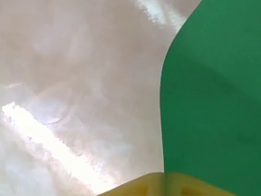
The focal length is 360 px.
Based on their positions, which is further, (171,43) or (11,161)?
(11,161)

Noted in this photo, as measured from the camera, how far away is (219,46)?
11.5 cm

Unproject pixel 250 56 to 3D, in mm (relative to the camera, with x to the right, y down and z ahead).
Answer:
(39, -13, 112)

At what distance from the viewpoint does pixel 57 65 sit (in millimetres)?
133

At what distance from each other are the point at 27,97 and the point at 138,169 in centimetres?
4.9

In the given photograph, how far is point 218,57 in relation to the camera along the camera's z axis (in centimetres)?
11.5

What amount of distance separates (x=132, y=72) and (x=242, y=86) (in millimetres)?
38

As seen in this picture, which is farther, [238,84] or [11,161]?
[11,161]

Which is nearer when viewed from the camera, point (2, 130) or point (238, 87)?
point (238, 87)

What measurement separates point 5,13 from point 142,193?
0.090m

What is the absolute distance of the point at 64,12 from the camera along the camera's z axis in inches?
5.09

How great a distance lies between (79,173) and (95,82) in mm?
34

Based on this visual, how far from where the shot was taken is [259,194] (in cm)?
11.8

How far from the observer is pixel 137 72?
0.125m

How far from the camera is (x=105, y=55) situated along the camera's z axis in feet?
0.418

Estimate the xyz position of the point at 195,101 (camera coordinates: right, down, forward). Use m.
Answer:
(0.022, 0.001, 0.120)

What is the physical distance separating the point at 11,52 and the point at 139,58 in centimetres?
4.9

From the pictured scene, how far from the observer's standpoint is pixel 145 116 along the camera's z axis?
126 mm

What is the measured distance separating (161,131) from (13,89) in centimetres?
5.8

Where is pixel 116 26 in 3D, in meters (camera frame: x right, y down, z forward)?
(-0.005, -0.025, 0.125)

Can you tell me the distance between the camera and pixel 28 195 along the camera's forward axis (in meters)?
0.143
